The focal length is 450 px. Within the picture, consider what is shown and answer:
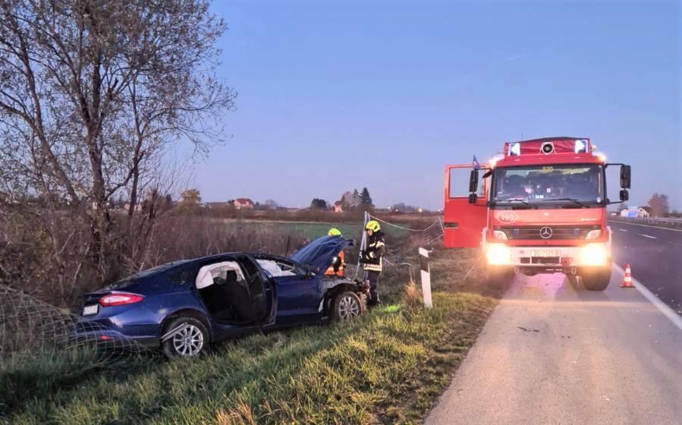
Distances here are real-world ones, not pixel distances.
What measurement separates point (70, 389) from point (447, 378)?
3.79 m

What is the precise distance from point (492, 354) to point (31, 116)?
8.70 meters

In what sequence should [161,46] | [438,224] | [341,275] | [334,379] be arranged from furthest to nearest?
[438,224]
[161,46]
[341,275]
[334,379]

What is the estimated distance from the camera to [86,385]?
15.4ft

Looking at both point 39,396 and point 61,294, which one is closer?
point 39,396

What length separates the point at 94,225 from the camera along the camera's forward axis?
8.91 m

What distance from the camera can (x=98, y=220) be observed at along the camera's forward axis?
8891 millimetres

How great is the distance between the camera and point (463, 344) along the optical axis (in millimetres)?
5465

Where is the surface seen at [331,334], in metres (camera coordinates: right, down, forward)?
(-0.12, 1.57, 5.88)

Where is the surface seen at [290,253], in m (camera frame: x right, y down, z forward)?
(-1.93, 1.56, 17.48)

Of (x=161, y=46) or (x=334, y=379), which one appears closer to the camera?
(x=334, y=379)

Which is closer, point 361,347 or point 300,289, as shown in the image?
point 361,347

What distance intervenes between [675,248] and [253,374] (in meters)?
20.0

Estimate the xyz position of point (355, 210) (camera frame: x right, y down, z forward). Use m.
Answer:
(1.37, -0.18, 43.12)

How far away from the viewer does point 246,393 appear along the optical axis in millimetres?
3670

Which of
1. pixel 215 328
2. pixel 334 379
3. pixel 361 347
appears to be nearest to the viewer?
pixel 334 379

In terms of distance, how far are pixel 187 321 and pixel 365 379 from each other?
2.68 meters

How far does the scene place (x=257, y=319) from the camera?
6426mm

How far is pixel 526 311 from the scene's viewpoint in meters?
7.45

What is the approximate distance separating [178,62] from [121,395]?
7551 mm

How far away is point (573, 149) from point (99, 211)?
966 centimetres

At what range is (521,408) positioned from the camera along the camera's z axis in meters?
3.68

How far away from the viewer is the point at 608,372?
450 centimetres
